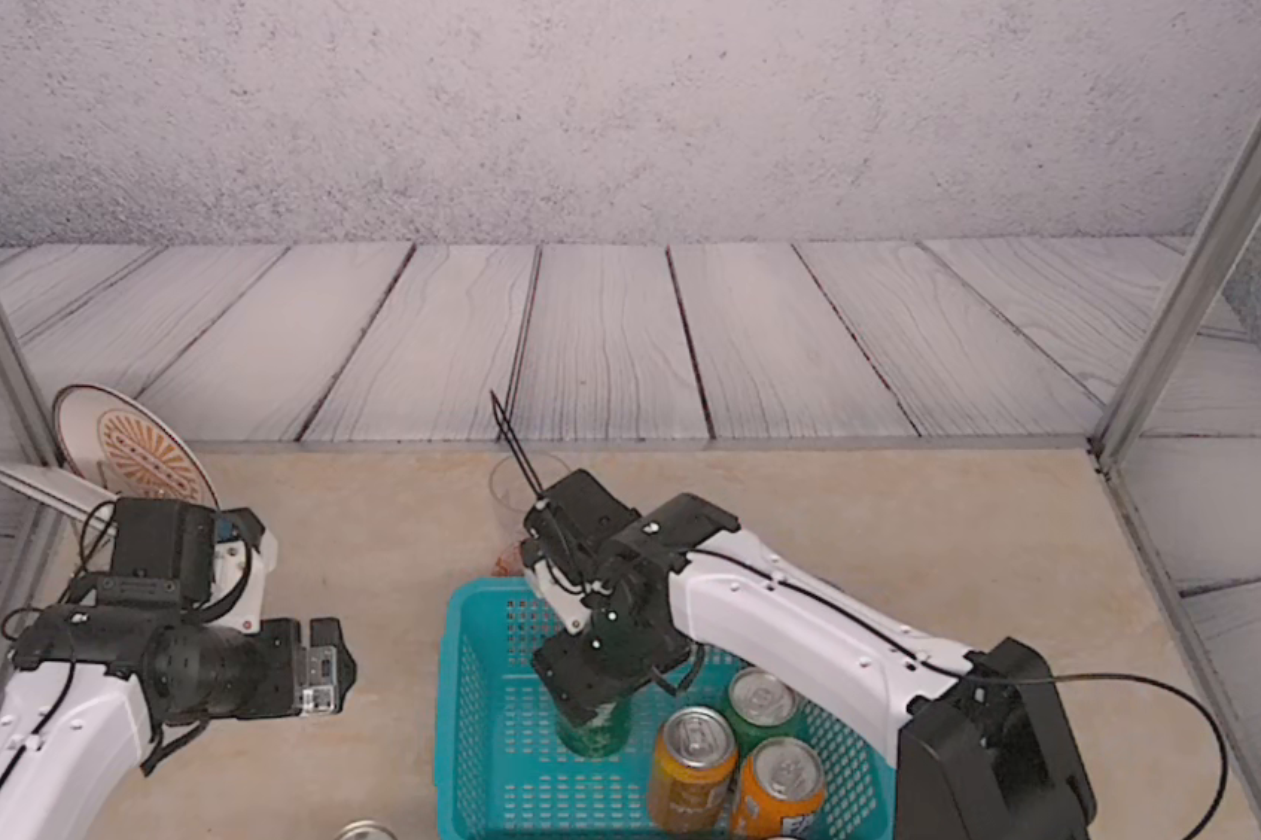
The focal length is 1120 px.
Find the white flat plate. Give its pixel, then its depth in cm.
(51, 492), 92.0 cm
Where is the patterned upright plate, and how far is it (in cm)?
(104, 438), 105.9 cm
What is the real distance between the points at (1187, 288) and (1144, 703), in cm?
40.6
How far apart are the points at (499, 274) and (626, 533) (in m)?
0.464
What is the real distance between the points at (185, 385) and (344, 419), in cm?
17.3
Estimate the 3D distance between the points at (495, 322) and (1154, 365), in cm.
68.2
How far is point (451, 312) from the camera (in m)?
1.127
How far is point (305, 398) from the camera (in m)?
1.227
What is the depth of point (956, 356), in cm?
118.5
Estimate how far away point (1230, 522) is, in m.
1.135
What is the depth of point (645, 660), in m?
0.820
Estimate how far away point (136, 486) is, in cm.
108.2
